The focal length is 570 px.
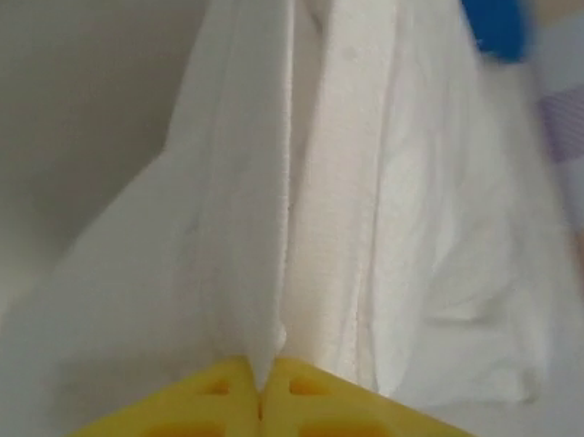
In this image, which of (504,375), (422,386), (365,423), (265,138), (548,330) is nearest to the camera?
(365,423)

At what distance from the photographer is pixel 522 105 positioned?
0.665 meters

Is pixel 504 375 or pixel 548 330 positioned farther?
pixel 548 330

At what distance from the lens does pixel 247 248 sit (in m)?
0.099

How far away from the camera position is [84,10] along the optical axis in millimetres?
317

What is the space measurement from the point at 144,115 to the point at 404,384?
263 millimetres

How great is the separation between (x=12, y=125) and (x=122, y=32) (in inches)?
3.67

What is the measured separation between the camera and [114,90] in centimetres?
32.1

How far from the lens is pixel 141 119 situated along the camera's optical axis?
330 millimetres

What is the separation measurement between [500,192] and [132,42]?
1.264 feet

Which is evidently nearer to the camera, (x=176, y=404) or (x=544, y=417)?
(x=176, y=404)

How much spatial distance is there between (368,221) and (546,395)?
1.748 ft

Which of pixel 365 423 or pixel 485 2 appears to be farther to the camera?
pixel 485 2

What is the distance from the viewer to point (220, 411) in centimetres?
7.4

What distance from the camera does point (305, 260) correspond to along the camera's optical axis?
9.8cm

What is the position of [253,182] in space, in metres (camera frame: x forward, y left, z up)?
(0.099, 0.007, 0.006)

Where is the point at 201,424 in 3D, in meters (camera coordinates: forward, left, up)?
(0.072, 0.011, -0.026)

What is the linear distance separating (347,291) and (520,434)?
1.601ft

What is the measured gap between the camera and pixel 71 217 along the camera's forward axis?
11.45 inches

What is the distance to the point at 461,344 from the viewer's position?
476 mm

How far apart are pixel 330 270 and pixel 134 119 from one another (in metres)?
0.254

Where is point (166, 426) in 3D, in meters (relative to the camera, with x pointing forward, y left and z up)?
(0.072, 0.016, -0.026)

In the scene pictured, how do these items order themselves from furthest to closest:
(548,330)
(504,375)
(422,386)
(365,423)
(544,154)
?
(544,154), (548,330), (504,375), (422,386), (365,423)
